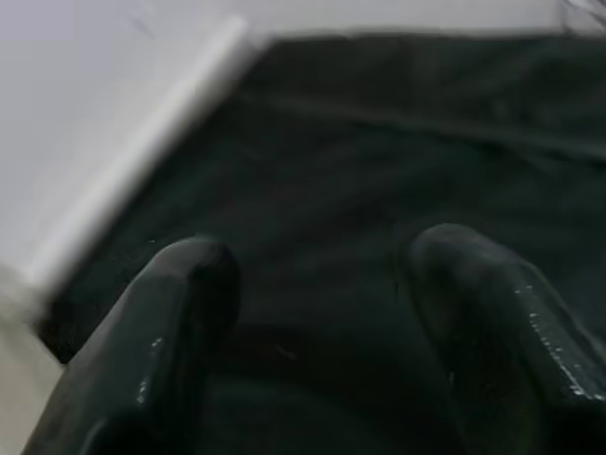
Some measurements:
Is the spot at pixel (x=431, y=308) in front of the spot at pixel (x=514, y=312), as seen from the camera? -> No.
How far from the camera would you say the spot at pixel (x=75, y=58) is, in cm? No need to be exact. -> 42 centimeters from the camera.
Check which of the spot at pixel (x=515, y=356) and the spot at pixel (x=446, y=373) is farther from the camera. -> the spot at pixel (x=446, y=373)
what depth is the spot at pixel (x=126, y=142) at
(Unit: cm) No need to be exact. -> The camera is 46 centimeters from the spot at pixel (x=126, y=142).
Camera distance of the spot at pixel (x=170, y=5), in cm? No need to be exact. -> 46 centimeters from the camera.
